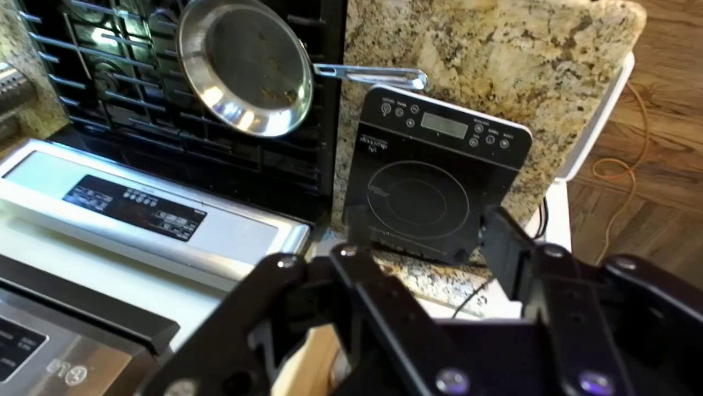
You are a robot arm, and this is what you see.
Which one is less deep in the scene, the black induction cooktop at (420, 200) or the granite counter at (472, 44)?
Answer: the granite counter
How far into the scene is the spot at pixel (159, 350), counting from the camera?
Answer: ~44 centimeters
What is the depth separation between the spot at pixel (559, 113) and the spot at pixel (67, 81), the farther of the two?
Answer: ~31 centimeters
